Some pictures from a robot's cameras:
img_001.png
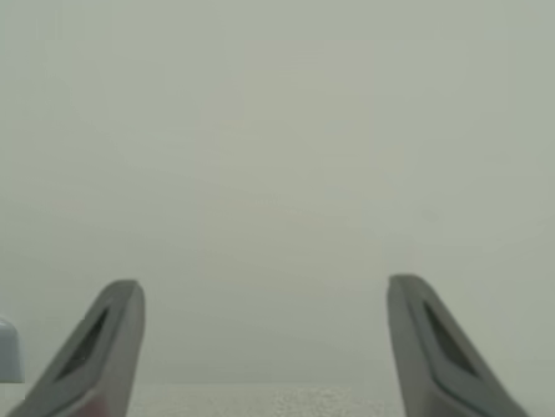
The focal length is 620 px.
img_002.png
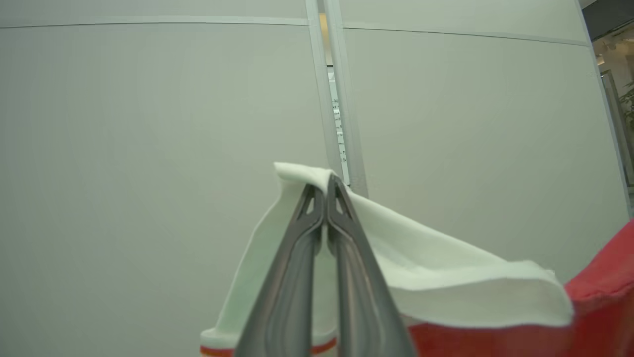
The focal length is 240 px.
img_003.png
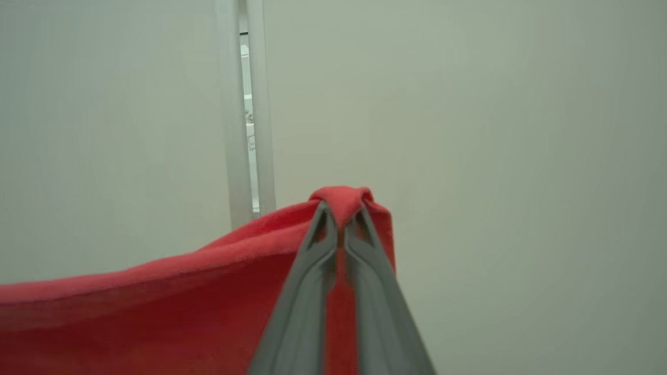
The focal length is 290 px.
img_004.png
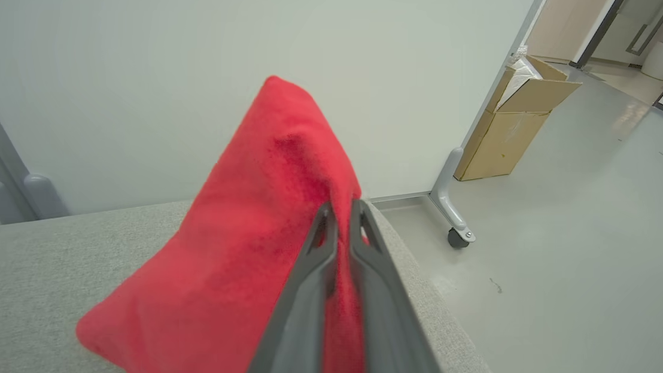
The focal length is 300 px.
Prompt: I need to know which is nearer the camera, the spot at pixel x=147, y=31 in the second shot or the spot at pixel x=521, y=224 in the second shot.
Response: The spot at pixel x=147, y=31 in the second shot

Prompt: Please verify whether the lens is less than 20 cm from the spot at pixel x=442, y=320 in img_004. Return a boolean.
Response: False

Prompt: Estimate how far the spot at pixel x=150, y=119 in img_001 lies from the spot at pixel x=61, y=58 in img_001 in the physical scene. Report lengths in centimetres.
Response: Roughly 9.5 cm

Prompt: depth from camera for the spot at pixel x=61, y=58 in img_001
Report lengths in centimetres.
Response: Roughly 55.4 cm

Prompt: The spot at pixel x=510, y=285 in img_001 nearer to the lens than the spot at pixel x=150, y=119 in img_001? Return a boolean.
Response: False

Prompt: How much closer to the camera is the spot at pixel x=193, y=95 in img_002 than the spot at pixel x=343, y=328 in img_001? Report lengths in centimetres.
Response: 22.5 cm

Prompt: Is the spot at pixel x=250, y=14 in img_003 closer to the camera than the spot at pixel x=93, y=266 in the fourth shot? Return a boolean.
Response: False

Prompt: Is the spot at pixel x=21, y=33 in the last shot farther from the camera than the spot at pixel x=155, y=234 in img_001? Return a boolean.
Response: False

